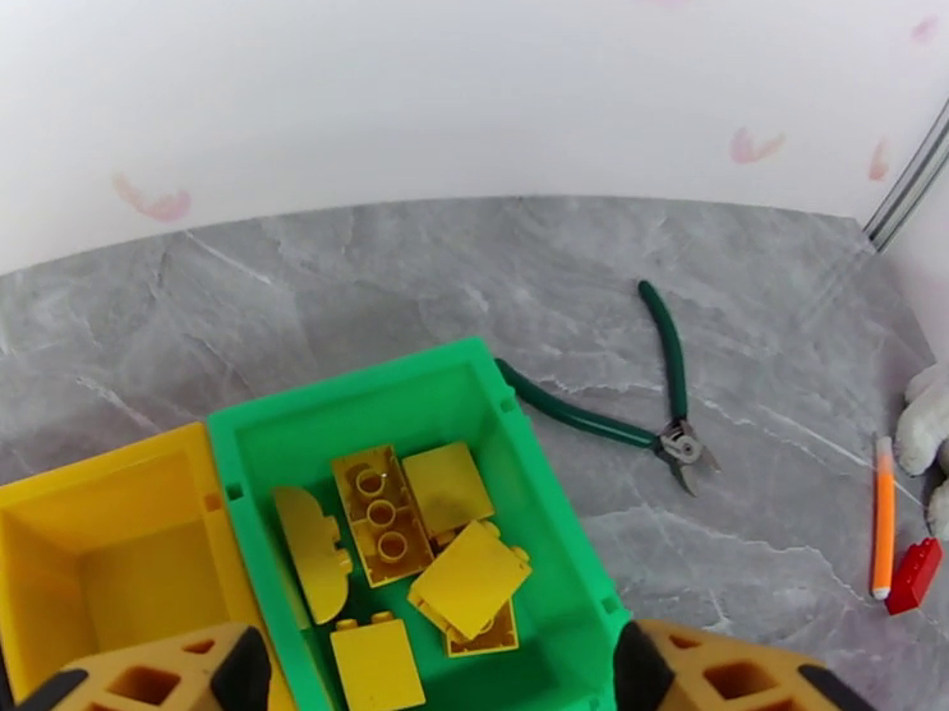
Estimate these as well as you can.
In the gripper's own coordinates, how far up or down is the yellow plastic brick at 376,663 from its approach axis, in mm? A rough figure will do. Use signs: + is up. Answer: -107
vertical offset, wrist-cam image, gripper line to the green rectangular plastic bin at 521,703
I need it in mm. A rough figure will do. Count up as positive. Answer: -148
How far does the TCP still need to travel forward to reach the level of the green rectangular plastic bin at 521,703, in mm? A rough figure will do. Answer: 67
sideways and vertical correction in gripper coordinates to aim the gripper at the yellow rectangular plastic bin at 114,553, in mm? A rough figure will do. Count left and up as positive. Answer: (176, -99)
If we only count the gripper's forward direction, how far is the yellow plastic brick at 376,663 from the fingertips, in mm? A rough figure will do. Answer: 65
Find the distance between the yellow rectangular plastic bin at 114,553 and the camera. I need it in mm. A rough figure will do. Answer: 230
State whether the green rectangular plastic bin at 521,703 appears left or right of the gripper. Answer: right
